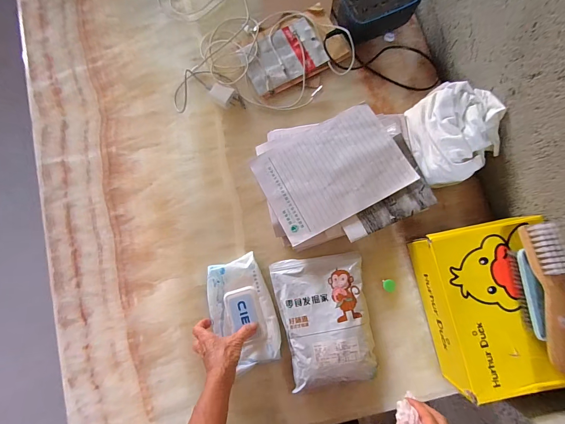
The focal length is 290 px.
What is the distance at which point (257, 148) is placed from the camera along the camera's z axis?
58.8cm

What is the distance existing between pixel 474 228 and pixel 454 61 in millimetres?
351

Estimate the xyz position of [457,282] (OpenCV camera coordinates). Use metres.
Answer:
(0.274, 0.110, 0.458)

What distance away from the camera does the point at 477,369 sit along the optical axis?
43.8 cm

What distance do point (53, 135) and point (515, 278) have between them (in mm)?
917

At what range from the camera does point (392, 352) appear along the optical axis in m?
0.54

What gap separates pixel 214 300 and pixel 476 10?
2.247ft

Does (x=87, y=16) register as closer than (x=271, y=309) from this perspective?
No

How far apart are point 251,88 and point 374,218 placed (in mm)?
369

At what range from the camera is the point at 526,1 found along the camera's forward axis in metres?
0.41

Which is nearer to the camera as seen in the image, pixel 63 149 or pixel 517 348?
pixel 517 348

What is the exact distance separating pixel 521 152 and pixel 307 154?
35.4cm

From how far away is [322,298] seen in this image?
535 millimetres

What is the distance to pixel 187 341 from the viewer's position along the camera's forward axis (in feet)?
1.82

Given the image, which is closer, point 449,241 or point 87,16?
point 449,241

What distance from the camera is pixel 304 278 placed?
549 mm

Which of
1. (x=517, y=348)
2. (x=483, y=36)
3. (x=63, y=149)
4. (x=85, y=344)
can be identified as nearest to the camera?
(x=517, y=348)

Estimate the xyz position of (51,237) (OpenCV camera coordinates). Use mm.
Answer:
(-471, 52, 596)

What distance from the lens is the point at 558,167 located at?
1.400 ft

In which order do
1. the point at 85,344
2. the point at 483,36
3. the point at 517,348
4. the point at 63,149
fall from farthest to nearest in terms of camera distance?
the point at 63,149, the point at 85,344, the point at 483,36, the point at 517,348

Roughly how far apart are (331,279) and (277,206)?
17.0 cm

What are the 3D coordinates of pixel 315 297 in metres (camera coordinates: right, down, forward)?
(0.060, 0.156, 0.537)

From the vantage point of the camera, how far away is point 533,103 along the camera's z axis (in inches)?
17.29
